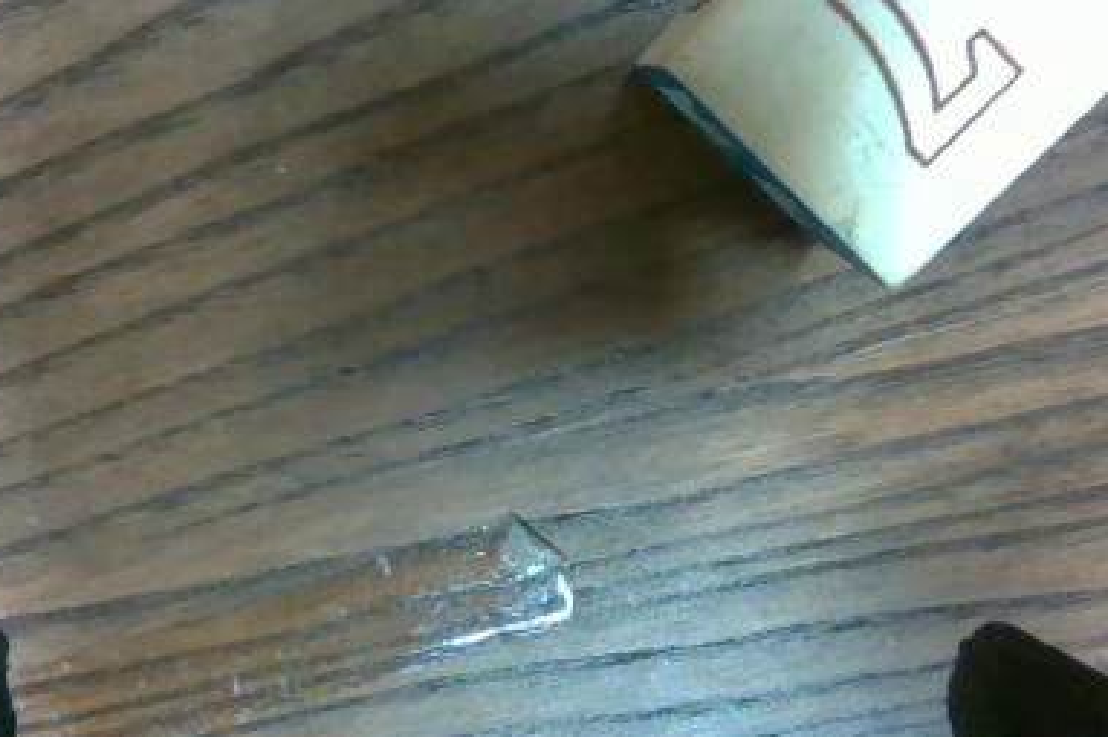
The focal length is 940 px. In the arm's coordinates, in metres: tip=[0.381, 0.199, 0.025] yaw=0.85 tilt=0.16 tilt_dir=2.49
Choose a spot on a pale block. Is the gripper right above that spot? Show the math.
Pale block: at (912, 30)
Where the gripper would land: (506, 527)
Offset right in the image: about 0.034 m
Offset up in the image: about 0.062 m
Image right, in the arm's axes = (cos(yaw), sin(yaw)) = (cos(0.85), sin(0.85)) = (0.660, 0.751)
Image up, in the arm's axes = (-sin(yaw), cos(yaw)) = (-0.751, 0.660)
Move = offset right * image right + offset up * image up = 0.034 * (0.660, 0.751) + 0.062 * (-0.751, 0.660) = (-0.024, 0.066) m
Target = tip + move = (0.381, 0.199) + (-0.024, 0.066) = (0.357, 0.265) m
Distance to move = sqrt((-0.024)^2 + 0.066^2) = 0.070 m
Lined up (within 0.02 m)? 0.070 >= 0.02, so no
